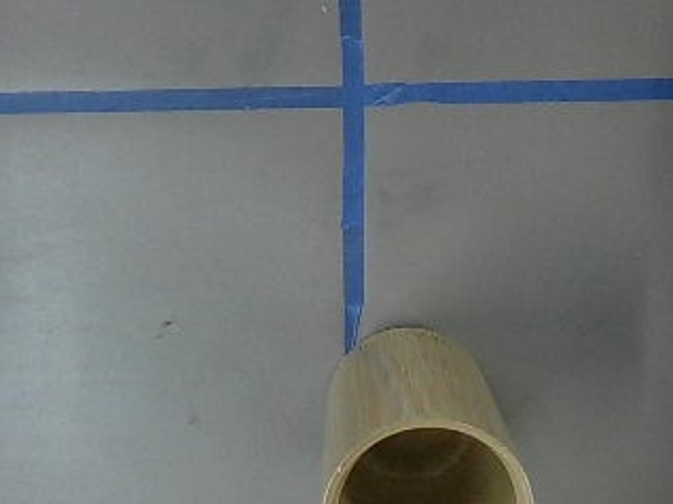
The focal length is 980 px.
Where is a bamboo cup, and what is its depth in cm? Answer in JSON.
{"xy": [428, 502], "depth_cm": 45.8}
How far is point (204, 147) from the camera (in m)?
0.466
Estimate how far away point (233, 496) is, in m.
0.509
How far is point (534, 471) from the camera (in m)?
0.502
